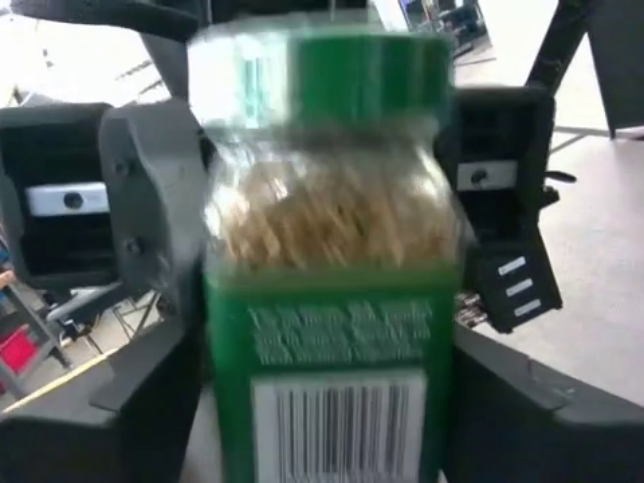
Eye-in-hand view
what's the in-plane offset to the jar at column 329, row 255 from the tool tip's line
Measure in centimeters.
0.0 right, 3.0 up
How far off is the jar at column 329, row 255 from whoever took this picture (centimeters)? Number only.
6.9
